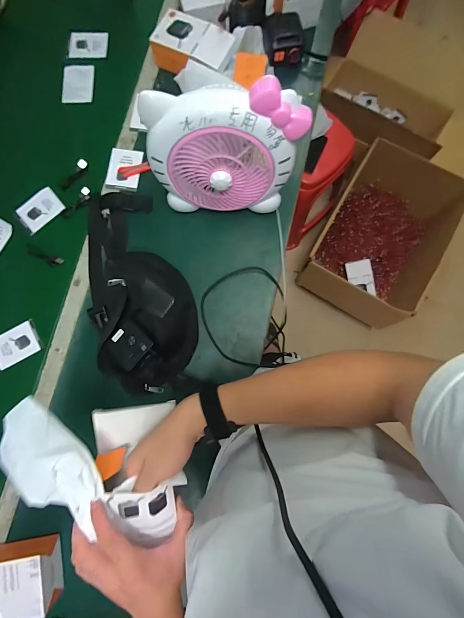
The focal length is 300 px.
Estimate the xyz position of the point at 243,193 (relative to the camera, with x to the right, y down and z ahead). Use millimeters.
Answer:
(21, -222, 579)

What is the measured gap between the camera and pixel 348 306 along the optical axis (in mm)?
1225

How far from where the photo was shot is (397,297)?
1.54m

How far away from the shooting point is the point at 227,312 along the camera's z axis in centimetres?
65.1

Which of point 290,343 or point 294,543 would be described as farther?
point 290,343

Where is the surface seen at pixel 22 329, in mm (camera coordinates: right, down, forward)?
(-454, 45, 658)

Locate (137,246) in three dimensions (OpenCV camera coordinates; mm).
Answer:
(-213, -141, 684)

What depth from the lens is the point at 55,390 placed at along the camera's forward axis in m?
0.63

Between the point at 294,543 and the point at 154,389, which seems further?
the point at 154,389

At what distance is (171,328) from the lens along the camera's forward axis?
60.4 cm

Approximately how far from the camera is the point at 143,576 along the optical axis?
30.5 cm

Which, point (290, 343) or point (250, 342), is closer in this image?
point (250, 342)

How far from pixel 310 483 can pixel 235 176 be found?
0.48 metres

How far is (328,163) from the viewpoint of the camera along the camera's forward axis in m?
1.06

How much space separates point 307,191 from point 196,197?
0.62 m

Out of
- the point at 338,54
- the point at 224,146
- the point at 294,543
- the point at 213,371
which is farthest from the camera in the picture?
the point at 338,54

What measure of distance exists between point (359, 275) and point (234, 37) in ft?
3.23

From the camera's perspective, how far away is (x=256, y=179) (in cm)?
55.4

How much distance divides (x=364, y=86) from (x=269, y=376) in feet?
5.70

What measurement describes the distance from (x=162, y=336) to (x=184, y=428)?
0.29 meters

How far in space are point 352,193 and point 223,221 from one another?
0.98m

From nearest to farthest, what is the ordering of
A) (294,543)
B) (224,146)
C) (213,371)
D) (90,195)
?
(294,543) < (224,146) < (213,371) < (90,195)

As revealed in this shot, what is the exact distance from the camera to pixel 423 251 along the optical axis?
1397mm
